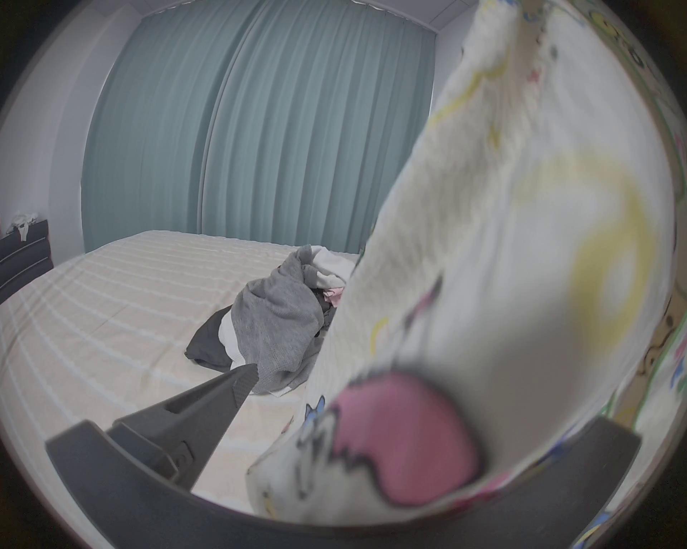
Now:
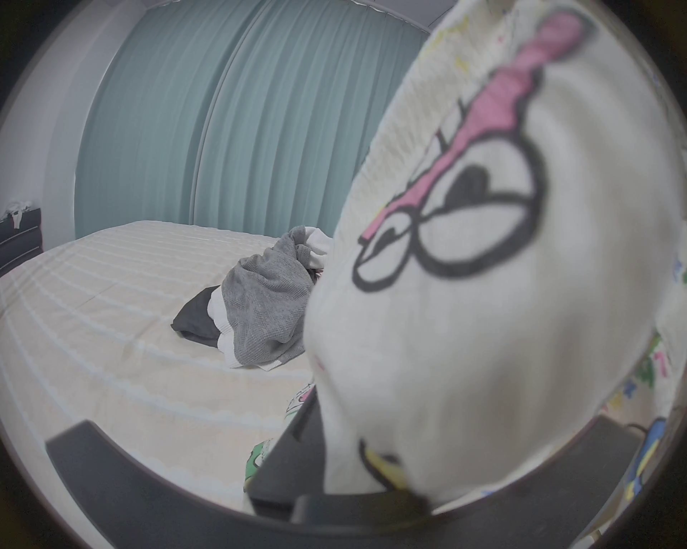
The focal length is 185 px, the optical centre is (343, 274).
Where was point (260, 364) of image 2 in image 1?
[271, 391]
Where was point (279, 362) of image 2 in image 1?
[289, 389]
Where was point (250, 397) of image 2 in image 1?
[263, 424]
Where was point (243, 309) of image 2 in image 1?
[252, 337]
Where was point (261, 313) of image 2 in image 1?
[270, 344]
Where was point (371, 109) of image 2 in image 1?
[375, 110]
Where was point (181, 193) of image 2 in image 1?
[188, 202]
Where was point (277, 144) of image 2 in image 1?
[281, 149]
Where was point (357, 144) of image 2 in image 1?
[363, 147]
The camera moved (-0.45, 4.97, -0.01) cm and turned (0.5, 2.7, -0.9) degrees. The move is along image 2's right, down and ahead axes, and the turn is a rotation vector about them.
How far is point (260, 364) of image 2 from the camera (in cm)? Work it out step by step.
Match in image 1: (271, 391)
Lens distortion: too large to triangulate
Depth by eye ~ 23.6 cm
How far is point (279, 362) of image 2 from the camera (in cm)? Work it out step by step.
Match in image 1: (289, 389)
Lens distortion: too large to triangulate
Depth by eye ~ 25.0 cm
